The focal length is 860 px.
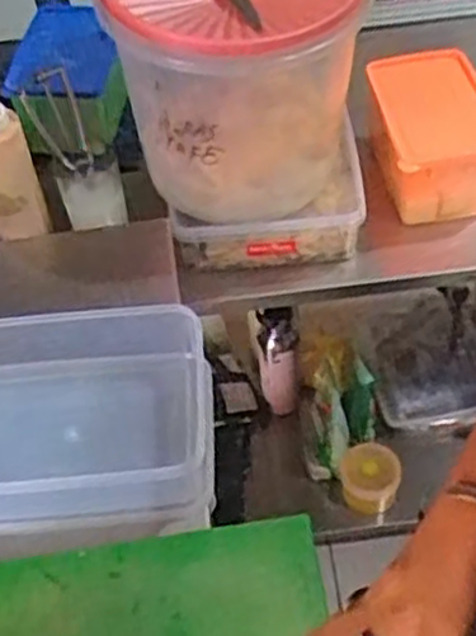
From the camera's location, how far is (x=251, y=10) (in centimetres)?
81.0

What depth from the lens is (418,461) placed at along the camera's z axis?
5.079 ft

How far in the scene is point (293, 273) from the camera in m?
0.966

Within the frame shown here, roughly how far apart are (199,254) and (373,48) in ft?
1.455

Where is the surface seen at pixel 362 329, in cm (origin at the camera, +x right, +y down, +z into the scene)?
(23.2, 2.1, 160.4)

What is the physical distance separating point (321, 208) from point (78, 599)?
514mm

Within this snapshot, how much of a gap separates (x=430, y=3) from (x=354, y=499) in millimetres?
776

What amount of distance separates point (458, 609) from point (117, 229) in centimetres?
57.5

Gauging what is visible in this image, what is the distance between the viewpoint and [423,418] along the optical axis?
4.858 ft

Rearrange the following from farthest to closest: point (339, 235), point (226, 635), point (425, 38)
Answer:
point (425, 38) → point (339, 235) → point (226, 635)

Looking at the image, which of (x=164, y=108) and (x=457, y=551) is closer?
(x=457, y=551)

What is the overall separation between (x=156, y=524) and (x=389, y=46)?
0.788 meters

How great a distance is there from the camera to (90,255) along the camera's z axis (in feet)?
3.052

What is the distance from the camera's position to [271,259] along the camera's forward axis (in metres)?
0.952

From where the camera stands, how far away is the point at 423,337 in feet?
5.219

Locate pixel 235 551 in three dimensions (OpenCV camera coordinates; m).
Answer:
(-0.002, 0.176, 0.650)

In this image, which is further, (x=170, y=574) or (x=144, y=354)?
(x=144, y=354)

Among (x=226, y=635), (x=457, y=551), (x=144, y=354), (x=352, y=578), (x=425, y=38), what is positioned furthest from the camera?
(x=352, y=578)

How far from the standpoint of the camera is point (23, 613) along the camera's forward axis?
2.099ft

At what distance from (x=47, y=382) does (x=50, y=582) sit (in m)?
0.191

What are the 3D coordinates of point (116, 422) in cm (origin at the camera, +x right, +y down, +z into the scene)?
(-10.6, 9.1, 75.7)

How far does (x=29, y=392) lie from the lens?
0.773 m

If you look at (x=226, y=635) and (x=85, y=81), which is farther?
(x=85, y=81)
